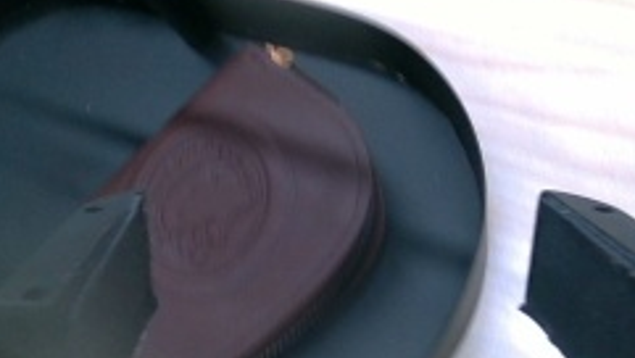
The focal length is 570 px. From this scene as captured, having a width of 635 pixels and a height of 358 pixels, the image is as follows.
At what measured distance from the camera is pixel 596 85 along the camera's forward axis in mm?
187

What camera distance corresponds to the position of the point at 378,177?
19.2 cm

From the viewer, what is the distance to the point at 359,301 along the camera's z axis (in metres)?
0.180

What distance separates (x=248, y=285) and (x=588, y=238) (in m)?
0.118

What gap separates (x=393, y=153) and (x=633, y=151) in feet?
0.234

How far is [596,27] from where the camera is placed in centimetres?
19.5

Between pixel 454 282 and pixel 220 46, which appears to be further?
pixel 220 46

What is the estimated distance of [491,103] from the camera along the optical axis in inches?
7.70

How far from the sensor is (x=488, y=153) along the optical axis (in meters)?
0.189

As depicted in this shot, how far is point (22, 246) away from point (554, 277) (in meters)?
0.214

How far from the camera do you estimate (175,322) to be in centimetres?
18.3

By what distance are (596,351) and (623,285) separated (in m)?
0.013

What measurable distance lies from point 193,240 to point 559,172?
0.392 feet

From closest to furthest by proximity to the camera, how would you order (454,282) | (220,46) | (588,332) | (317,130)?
(588,332), (454,282), (317,130), (220,46)

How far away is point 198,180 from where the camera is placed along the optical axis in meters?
0.201

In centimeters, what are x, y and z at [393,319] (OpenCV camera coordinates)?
(2.3, 4.3, 17.5)

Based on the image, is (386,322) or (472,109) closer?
(386,322)

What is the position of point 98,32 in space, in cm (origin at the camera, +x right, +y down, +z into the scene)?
(-10.5, -7.0, 26.9)

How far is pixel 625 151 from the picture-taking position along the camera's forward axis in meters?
0.176

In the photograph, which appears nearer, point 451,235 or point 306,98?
point 451,235

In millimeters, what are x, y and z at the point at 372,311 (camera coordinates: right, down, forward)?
(17, 41, 178)

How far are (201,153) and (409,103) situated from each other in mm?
75

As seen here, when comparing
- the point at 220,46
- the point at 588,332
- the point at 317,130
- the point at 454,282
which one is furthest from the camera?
the point at 220,46
